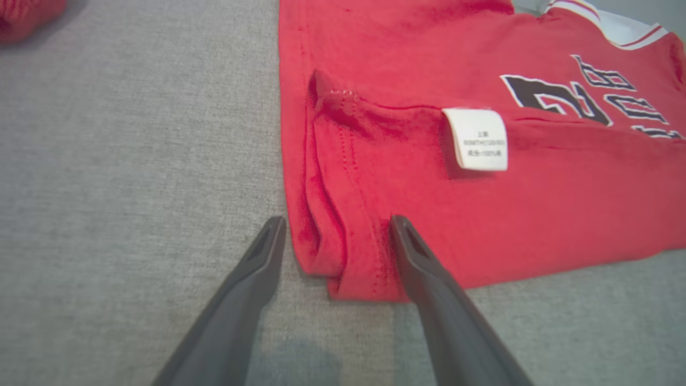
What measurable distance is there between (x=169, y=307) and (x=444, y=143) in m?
0.125

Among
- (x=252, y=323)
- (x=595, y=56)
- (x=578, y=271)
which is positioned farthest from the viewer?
(x=595, y=56)

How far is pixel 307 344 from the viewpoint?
0.275 ft

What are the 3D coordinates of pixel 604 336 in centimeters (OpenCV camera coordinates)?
(11.1, 5.7, 10.5)

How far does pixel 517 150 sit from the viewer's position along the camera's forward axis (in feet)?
0.423

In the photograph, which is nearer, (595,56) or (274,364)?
(274,364)

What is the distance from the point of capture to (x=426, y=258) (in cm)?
8.1

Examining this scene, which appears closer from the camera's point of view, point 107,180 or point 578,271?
point 107,180

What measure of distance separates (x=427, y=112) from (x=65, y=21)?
19.6 centimetres

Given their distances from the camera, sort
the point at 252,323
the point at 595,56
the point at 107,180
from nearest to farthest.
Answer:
the point at 252,323 → the point at 107,180 → the point at 595,56

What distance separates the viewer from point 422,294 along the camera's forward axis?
2.94 inches

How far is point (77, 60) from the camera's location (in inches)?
4.63

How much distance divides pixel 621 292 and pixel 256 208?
167 millimetres

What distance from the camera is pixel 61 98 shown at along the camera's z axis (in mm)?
106

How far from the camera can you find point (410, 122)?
117 mm

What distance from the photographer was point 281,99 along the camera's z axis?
123mm

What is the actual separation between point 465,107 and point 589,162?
0.078 m

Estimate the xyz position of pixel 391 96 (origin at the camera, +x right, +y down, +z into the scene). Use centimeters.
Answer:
(2.2, -4.8, 11.9)

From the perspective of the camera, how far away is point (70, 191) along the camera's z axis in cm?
9.0

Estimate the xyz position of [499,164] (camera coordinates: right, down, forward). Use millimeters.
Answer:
(66, -16, 109)

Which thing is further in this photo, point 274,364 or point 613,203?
point 613,203

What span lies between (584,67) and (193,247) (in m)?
0.283

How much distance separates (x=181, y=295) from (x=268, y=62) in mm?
116
